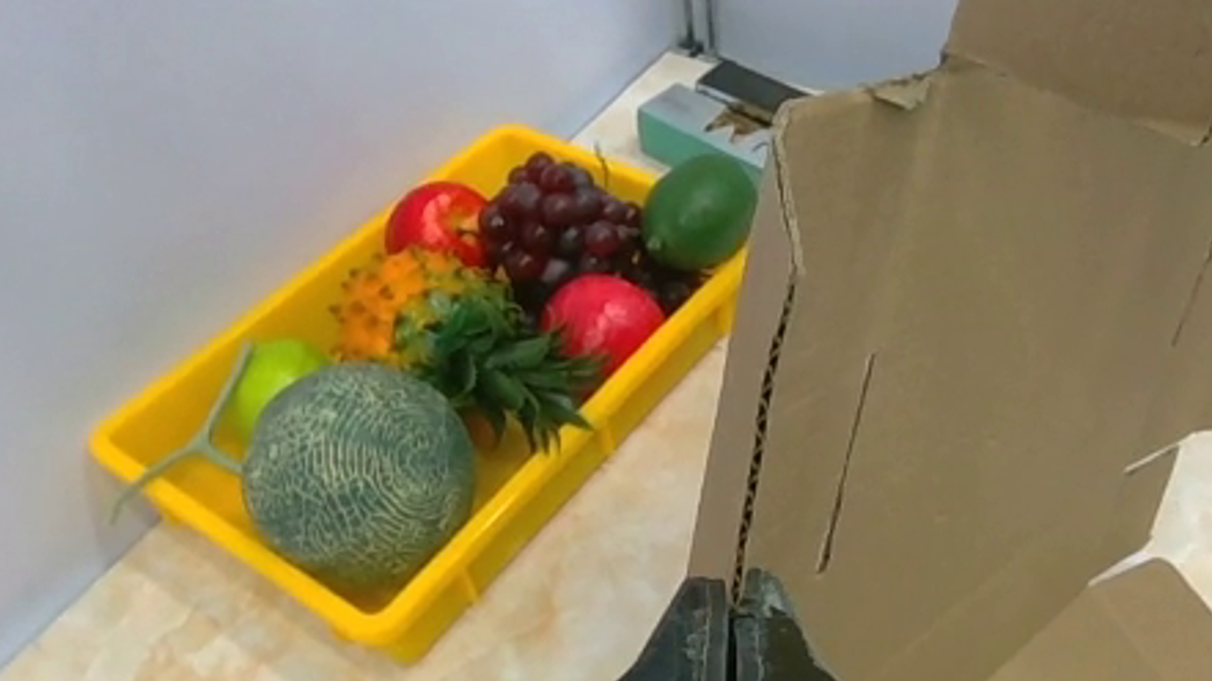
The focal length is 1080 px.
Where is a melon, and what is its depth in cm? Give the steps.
Location: (358, 462)
Endpoints: (278, 552), (437, 393)
Size in pixels = √((437 - 278)² + (552 - 393)²) = 225 px
True size ≈ 11.4 cm
Distance from the camera = focal length × true size / size in pixels = 1080 × 11.4 / 225 = 54.7 cm
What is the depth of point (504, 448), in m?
0.632
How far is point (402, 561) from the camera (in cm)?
55.5
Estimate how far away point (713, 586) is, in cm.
13.7
